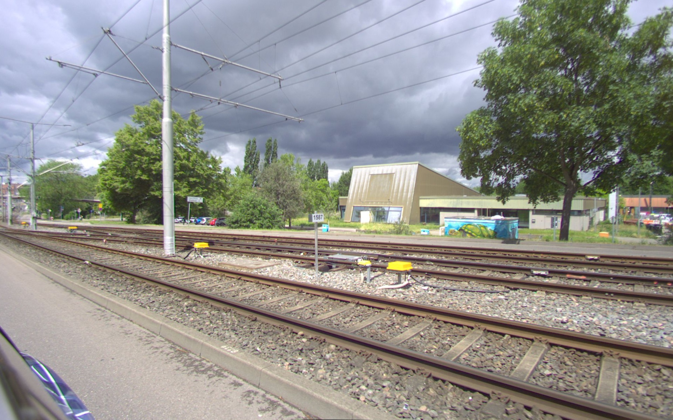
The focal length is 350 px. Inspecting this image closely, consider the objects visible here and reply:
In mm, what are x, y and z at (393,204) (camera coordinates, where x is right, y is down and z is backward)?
(10104, -690, -57318)

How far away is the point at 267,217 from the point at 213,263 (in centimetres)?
1930

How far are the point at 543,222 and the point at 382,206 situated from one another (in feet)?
76.1

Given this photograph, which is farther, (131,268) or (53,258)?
(53,258)

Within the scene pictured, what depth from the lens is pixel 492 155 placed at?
15.6 metres

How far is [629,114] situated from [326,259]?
11193 millimetres

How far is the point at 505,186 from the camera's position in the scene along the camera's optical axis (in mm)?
16371

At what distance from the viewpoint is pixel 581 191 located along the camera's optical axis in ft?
50.0

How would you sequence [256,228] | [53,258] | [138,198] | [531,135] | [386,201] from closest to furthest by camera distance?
[53,258]
[531,135]
[256,228]
[138,198]
[386,201]

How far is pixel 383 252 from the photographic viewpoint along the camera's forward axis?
1172cm

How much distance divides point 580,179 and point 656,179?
289cm

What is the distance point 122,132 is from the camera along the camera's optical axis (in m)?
41.5

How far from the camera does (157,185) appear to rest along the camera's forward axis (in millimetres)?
41716

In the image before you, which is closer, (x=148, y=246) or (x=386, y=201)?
(x=148, y=246)

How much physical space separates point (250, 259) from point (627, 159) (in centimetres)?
1373

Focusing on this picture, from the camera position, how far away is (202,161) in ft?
148

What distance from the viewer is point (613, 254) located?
11007mm

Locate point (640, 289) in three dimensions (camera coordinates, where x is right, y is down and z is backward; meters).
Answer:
(5.44, 1.38, -6.15)

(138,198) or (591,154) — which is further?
(138,198)

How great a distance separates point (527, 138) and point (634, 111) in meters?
3.31

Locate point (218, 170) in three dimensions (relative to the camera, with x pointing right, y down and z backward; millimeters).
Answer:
(-14319, -4655, -44305)

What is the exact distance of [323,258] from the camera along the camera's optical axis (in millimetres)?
10317

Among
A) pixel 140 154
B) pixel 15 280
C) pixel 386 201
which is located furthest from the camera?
pixel 386 201
